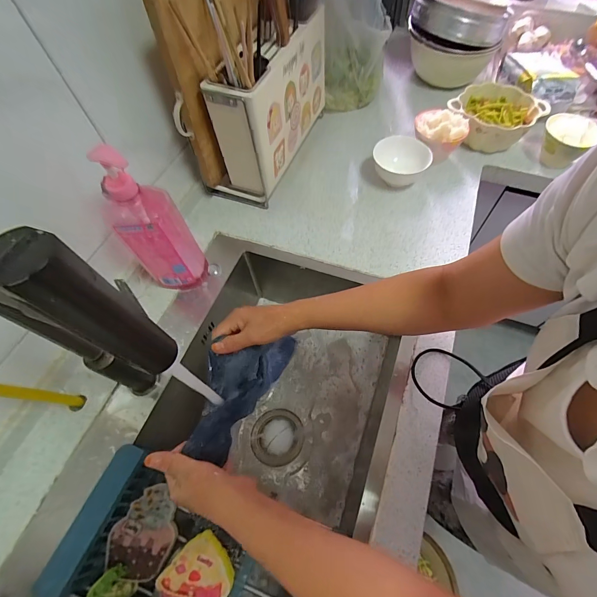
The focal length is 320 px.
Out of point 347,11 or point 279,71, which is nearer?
point 279,71

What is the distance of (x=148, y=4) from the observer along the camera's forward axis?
0.437 metres

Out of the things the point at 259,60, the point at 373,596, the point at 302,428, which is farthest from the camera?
the point at 302,428

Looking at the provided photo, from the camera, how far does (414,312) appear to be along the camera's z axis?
385 mm

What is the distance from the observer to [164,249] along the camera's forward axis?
1.753 ft

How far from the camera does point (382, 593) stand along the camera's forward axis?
25.2 cm

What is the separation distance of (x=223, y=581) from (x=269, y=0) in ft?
2.828

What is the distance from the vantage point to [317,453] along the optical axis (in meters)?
0.647

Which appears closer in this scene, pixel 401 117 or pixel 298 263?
pixel 298 263

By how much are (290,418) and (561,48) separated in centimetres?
123.5

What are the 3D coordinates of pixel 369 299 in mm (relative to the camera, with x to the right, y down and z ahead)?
(92, 2, 400)

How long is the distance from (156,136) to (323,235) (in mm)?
355

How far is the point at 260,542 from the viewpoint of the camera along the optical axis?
0.293 m

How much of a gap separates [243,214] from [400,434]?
21.53 inches

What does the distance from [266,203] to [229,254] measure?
5.81 inches

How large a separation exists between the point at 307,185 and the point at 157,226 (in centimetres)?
40.9

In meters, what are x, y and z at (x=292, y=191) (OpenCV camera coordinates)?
(-0.010, -0.251, 0.771)

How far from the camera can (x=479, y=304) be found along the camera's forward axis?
337mm

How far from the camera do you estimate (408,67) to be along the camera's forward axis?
1.010 m

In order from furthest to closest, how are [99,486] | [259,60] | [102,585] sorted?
1. [259,60]
2. [99,486]
3. [102,585]

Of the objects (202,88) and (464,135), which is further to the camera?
(464,135)

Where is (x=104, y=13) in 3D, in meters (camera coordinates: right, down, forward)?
(-0.258, -0.384, 0.473)

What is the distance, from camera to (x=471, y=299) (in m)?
0.340
